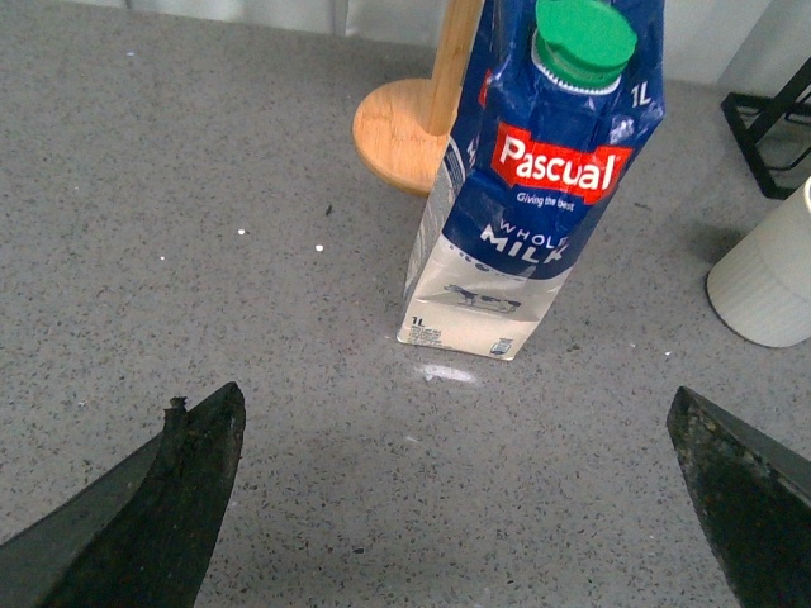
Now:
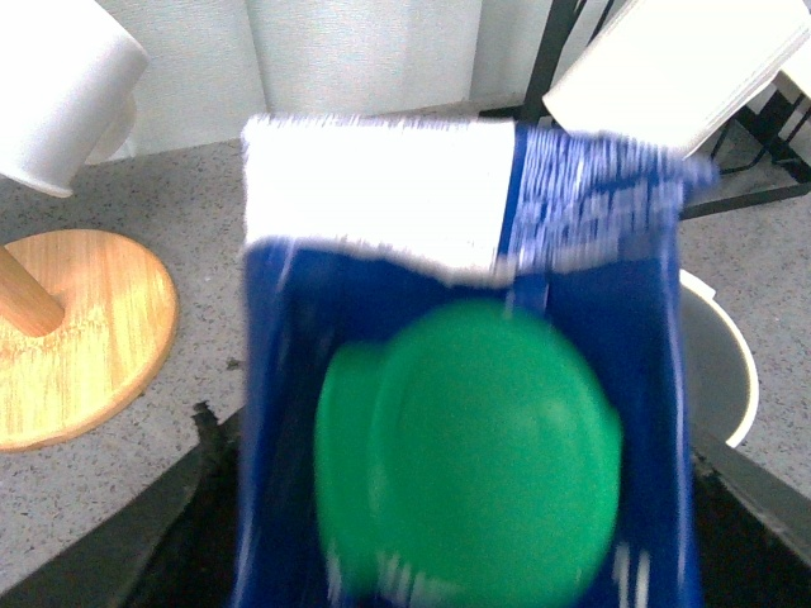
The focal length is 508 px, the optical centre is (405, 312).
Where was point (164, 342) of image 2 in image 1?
hidden
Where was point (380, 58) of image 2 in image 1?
[672, 33]
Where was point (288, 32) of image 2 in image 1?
out of view
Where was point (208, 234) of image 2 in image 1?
hidden
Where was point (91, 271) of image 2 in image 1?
hidden
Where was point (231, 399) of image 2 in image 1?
hidden
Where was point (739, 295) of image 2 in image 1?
out of view
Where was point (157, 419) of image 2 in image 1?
hidden
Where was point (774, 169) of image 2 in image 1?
out of view
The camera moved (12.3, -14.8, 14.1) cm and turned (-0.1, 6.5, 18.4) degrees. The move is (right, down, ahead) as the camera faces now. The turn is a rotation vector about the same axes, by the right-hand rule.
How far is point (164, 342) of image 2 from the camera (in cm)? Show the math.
Same point in image 1: hidden, so can't triangulate
Depth ~ 26.9 cm
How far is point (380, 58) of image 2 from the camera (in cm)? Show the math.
Same point in image 1: (672, 33)
Lens distortion: small
With the camera's turn undone = (672, 33) rotated by (0.1, -6.5, -18.4) degrees = (508, -15)
Disparity in x = 508 - 380 = 128 px
Pixels from centre = 508 - 405 = 103 px
Depth = (focal length * move right - pixels from centre * move ahead) / disparity = (508 * 12.3 - 103 * 14.1) / 128 = (6248.4 - 1452.3) / 128 = 4796.1 / 128 = 37.5 cm
